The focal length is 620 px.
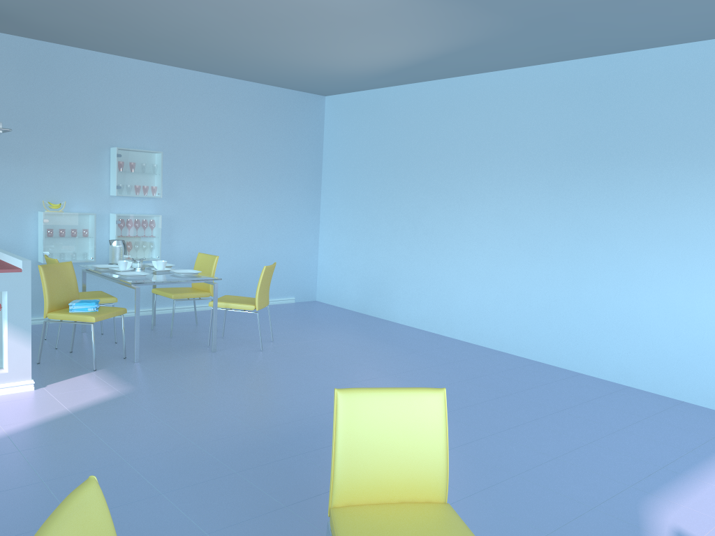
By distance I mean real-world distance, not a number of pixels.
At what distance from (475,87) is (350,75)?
1.24 meters

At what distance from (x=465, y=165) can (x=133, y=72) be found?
3.29 meters

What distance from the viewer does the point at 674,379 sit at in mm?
4327

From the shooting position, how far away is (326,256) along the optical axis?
24.8 feet

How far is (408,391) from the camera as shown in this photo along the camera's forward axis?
1875 millimetres

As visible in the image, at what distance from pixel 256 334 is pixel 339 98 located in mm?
3138

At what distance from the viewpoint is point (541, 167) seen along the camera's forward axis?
5.18 meters

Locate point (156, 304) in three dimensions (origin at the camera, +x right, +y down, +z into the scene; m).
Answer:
(-2.06, 0.38, 6.35)

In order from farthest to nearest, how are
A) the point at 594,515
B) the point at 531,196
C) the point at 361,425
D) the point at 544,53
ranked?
the point at 531,196 → the point at 544,53 → the point at 594,515 → the point at 361,425

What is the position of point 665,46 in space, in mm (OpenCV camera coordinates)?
(2250, -1622, 4530)

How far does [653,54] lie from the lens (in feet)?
15.0

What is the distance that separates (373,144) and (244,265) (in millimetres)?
1976

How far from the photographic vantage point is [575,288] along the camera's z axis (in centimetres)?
491

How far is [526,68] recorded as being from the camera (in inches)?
212

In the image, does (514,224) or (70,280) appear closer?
(70,280)

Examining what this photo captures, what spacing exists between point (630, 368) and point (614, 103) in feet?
6.64

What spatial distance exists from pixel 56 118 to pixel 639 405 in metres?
5.28

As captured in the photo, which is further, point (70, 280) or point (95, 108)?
point (95, 108)

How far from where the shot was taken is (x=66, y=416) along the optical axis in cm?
340

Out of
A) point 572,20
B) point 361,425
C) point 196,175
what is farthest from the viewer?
point 196,175

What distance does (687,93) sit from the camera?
172 inches

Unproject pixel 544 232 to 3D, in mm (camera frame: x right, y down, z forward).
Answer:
(1549, -291, 5115)

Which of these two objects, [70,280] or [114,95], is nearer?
[70,280]
